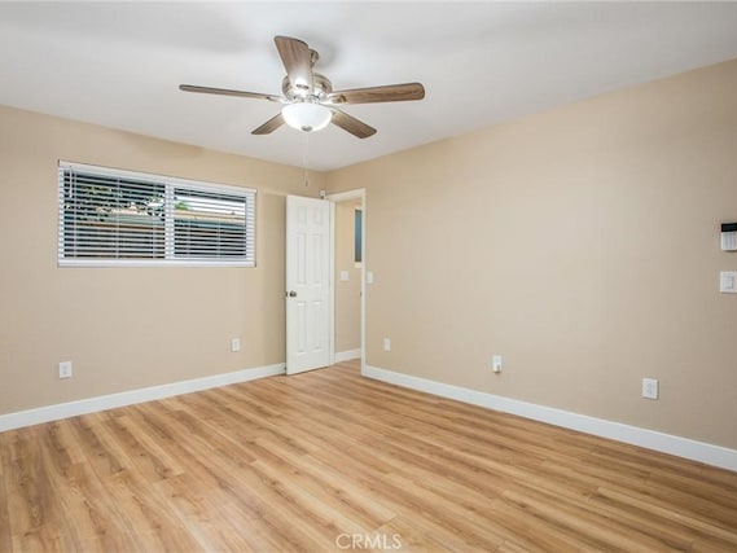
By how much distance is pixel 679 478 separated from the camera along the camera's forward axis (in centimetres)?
236

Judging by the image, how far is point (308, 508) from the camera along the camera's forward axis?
2.10 m

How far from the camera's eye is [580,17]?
205 centimetres

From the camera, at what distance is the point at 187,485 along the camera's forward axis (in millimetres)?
2337

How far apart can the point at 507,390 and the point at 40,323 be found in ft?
12.9

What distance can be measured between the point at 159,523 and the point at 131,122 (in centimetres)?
312

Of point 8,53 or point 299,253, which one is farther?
point 299,253

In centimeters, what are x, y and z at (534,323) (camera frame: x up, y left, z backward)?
(-39, -138, -334)

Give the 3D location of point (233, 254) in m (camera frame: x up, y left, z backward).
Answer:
(0.25, 1.50, -4.49)

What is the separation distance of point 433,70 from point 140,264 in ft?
10.1

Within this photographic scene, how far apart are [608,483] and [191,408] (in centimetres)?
326

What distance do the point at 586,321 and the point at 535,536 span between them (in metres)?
1.71

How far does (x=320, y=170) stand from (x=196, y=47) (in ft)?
9.52

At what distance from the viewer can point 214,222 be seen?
4.34 meters

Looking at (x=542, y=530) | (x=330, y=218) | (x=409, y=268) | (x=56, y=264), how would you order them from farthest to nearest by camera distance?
1. (x=330, y=218)
2. (x=409, y=268)
3. (x=56, y=264)
4. (x=542, y=530)

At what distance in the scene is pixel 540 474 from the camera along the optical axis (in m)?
2.42

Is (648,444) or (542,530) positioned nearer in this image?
(542,530)

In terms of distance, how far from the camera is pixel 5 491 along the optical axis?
227 centimetres

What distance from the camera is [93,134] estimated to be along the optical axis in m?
3.52

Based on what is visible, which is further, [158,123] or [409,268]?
[409,268]

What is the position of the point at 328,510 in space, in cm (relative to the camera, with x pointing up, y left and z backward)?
(-121, 21, -208)

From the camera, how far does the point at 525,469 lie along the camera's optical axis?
8.15 ft

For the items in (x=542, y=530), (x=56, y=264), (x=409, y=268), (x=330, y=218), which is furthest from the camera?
(x=330, y=218)
